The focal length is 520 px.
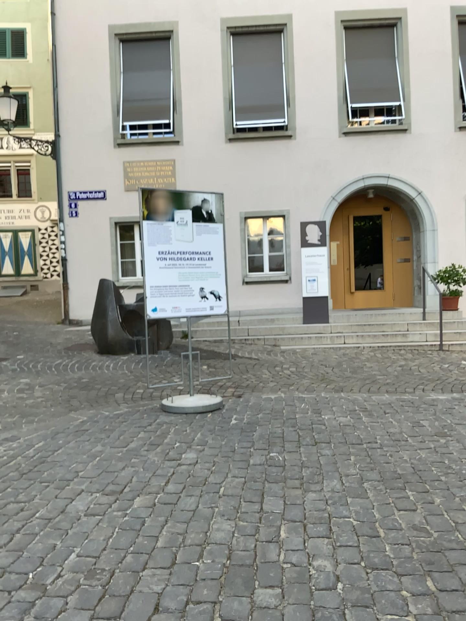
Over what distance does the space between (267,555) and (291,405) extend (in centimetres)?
261

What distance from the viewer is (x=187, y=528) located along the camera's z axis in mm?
2547

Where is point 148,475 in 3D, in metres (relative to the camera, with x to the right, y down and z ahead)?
(-0.52, 1.06, 3.22)

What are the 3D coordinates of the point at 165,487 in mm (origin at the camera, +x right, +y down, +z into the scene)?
(-390, 1073, 3037)

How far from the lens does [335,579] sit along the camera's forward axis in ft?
6.92

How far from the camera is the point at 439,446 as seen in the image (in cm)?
365

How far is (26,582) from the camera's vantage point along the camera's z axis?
214 cm

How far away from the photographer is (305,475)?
3.19 metres

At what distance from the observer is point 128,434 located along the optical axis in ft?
13.4

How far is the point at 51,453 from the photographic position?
3639mm

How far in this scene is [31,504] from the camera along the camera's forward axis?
284 centimetres

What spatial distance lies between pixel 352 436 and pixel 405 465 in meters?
0.65

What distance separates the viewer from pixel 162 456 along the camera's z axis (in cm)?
358

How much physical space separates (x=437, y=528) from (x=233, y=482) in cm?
114

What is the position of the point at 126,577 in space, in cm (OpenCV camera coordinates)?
(-44, 114, 217)
